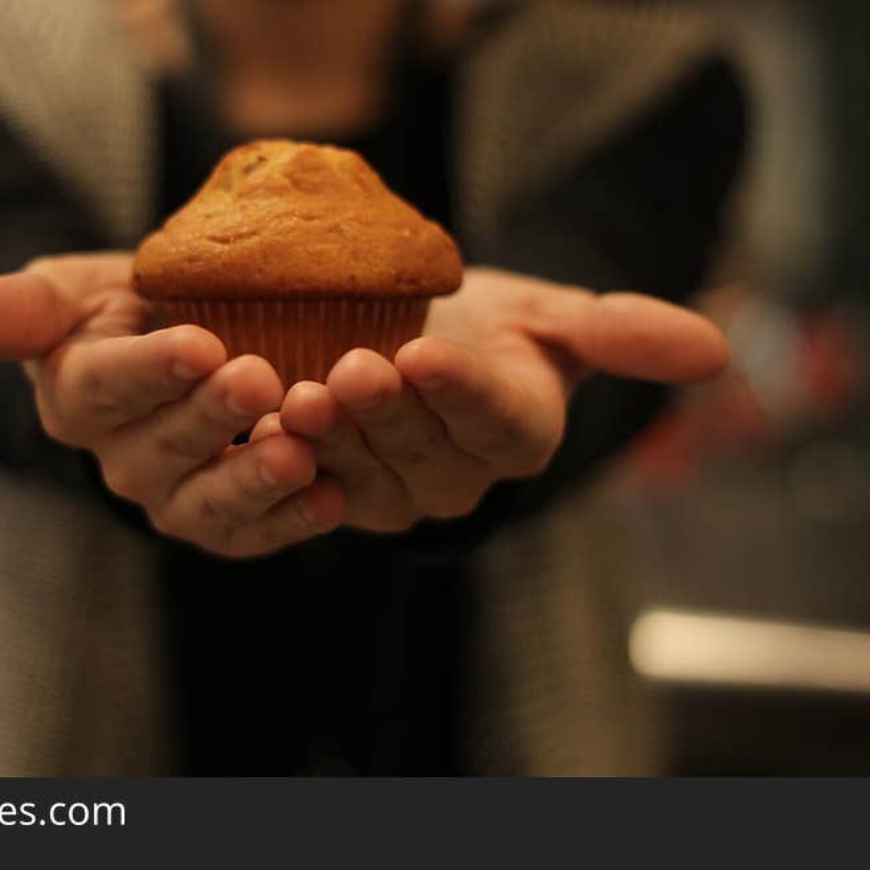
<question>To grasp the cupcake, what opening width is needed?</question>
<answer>About 7 centimeters.</answer>
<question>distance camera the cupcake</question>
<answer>Roughly 37 centimeters from the viewpoint.</answer>
